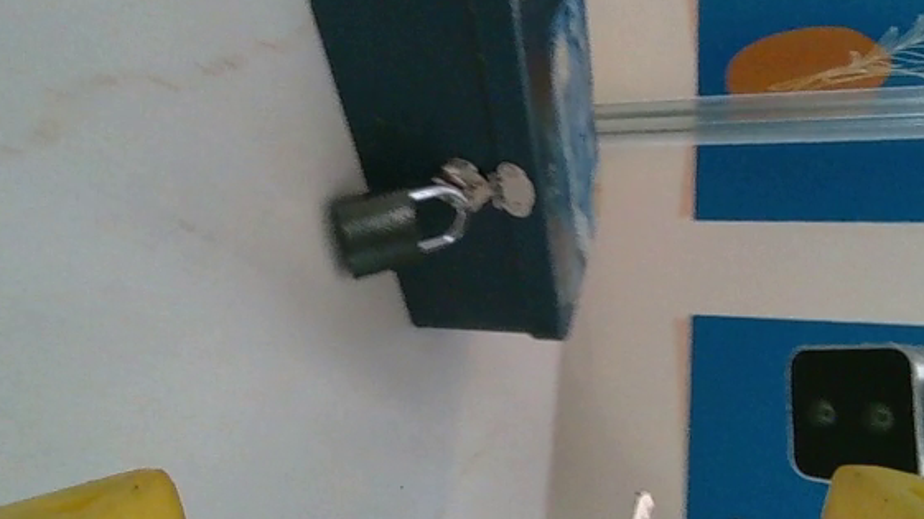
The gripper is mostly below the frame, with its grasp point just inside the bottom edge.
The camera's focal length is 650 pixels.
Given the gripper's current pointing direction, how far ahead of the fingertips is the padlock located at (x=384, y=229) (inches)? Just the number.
6.0
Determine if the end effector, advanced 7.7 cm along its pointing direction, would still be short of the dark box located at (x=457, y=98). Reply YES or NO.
YES
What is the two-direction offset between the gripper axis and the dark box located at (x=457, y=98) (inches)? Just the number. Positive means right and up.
-0.6, 0.8
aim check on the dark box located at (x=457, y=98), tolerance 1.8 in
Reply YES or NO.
YES
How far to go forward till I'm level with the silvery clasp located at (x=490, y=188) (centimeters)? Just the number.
16.7
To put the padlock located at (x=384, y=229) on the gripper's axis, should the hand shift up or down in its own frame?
down
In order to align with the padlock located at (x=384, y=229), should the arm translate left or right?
left
